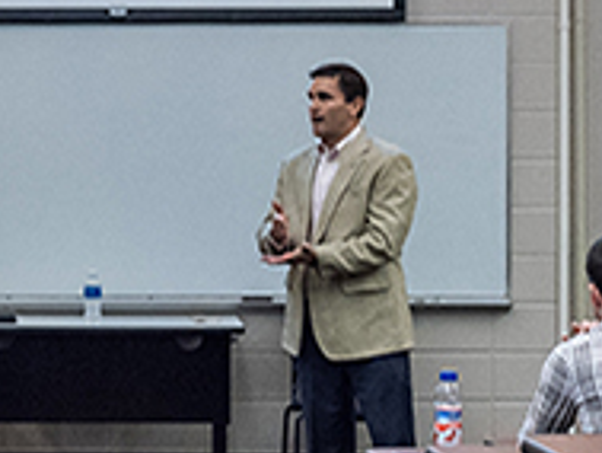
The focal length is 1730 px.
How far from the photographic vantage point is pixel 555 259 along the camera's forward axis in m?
6.39

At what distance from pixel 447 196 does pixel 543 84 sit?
53cm

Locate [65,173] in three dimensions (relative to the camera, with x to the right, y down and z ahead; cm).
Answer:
(-85, -19, 619)

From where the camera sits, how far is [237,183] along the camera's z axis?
6250 millimetres

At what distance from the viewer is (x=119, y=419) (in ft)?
19.2

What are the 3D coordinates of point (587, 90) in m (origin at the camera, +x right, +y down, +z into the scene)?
(1.00, -0.48, 6.37)

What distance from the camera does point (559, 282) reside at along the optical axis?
639 cm

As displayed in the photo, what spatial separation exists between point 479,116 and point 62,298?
1.63 m

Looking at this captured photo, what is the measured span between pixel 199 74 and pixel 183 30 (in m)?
0.17

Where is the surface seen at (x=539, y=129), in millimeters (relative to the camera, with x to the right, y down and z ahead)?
(840, -347, 6390)

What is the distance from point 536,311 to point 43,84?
1.96m

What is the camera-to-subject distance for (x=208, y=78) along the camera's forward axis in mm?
6225

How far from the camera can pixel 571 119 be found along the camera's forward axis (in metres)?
6.35

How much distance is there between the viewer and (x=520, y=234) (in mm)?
6392

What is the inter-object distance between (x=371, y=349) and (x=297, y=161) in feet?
1.93

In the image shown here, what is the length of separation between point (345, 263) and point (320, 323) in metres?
0.19

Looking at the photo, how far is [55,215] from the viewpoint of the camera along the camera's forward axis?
20.3ft

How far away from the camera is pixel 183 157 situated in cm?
623
